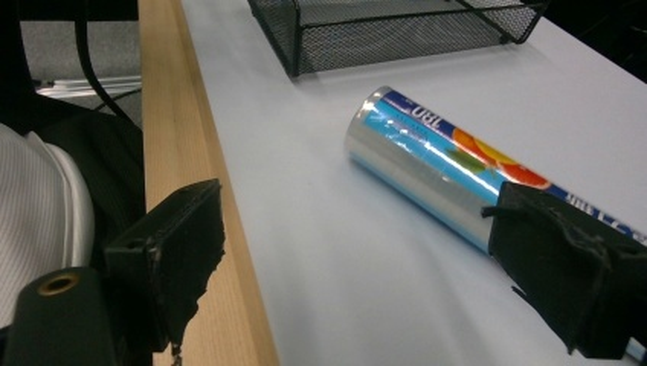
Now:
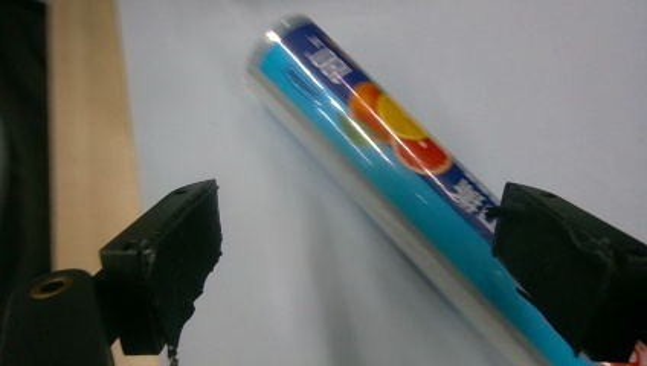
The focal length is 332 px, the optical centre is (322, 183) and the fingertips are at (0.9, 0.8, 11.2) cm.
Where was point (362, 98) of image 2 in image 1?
[461, 137]
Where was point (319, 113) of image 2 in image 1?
[427, 149]
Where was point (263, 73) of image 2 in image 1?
[367, 127]
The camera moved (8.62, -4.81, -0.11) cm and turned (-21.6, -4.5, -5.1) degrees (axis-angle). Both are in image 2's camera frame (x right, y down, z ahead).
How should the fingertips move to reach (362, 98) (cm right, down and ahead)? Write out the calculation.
Match in image 1: (461, 137)
Lens distortion: small
Without the rotation = (461, 137) rotated by (21.6, 4.5, 5.1) degrees = (525, 7)
Disparity in x = 525 − 362 = 163 px
Pixels from centre = 525 − 322 = 203 px
Depth = (focal length × move right − pixels from centre × move ahead) / disparity = (332 × 8.62 − 203 × (-0.11)) / 163 = (2861.84 − (-22.33)) / 163 = 2884.17 / 163 = 17.7 cm
Right of the camera = (x − centre x) × depth / focal length = (362 − 322) × 17.7 / 332 = 2.1 cm
Down from the camera = (y − centre y) × depth / focal length = (98 − 183) × 17.7 / 332 = -4.5 cm
Offset = (right, down, depth) − fingertips = (2.1, -4.5, 17.7) − (0.9, 0.8, 11.2) = (1.2, -5.3, 6.5) cm
Between the fingers? no
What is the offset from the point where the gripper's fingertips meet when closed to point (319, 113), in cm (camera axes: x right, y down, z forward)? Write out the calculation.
Match in image 1: (427, 149)
Lens distortion: small
Without the rotation = (427, 149) rotated by (21.6, 4.5, 5.1) degrees = (480, 20)
Disparity in x = 480 − 319 = 161 px
Pixels from centre = 480 − 322 = 158 px
Depth = (focal length × move right − pixels from centre × move ahead) / disparity = (332 × 8.62 − 158 × (-0.11)) / 161 = (2861.84 − (-17.38)) / 161 = 2879.22 / 161 = 17.9 cm
Right of the camera = (x − centre x) × depth / focal length = (319 − 322) × 17.9 / 332 = -0.2 cm
Down from the camera = (y − centre y) × depth / focal length = (113 − 183) × 17.9 / 332 = -3.8 cm
Offset = (right, down, depth) − fingertips = (-0.2, -3.8, 17.9) − (0.9, 0.8, 11.2) = (-1.1, -4.6, 6.7) cm
Between the fingers? no
